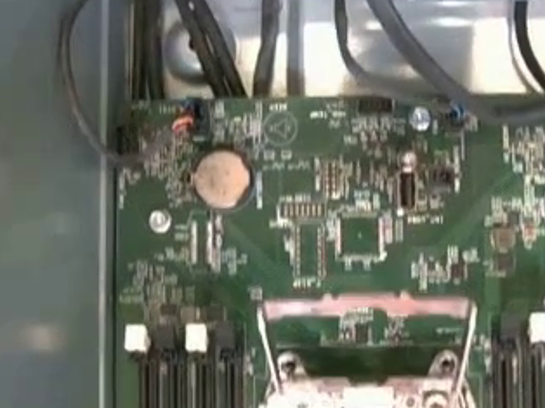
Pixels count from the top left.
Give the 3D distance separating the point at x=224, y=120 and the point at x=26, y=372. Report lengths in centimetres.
10.8cm

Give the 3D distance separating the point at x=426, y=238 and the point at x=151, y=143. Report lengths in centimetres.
10.5cm

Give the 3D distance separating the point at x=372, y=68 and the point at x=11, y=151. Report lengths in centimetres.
13.5cm

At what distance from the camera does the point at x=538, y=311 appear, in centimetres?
23.5cm

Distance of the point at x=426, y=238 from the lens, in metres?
0.242m

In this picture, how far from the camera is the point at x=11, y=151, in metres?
0.190m

